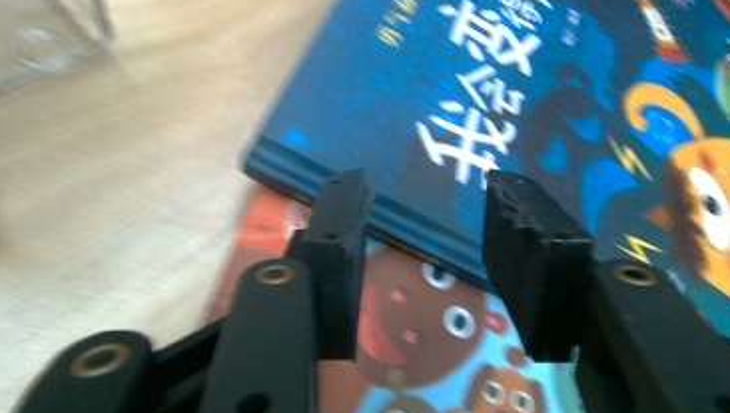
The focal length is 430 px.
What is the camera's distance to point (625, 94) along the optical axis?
0.18 m

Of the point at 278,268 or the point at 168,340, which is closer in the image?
the point at 278,268

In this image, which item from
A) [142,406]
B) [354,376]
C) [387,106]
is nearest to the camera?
[142,406]

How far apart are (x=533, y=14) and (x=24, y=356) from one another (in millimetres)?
208

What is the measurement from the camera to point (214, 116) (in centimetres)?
15.3

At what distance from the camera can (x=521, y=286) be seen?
0.268 feet

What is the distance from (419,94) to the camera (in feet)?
0.48

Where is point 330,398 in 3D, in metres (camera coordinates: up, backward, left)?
(-0.050, -0.114, 0.009)

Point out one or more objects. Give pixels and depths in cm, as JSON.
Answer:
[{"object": "blue book", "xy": [519, 70], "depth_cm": 16.4}]

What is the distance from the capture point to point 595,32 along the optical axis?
0.608 ft

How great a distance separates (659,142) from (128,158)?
0.658 ft

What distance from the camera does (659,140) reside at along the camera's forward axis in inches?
6.84

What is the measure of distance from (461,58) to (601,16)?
0.283 ft

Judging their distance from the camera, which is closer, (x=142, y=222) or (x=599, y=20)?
(x=142, y=222)

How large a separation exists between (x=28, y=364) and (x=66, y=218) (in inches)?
1.57

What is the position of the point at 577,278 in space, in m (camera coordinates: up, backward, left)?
(-0.012, -0.073, -0.037)

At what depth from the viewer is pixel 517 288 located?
0.08 m

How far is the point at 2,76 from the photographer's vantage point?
0.451 feet
